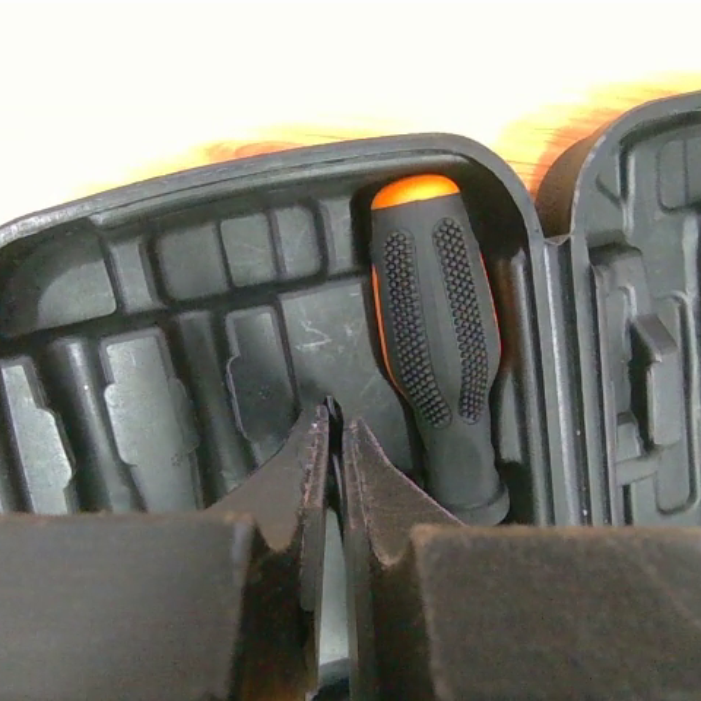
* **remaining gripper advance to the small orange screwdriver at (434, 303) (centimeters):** 1.4
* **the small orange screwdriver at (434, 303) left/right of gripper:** right
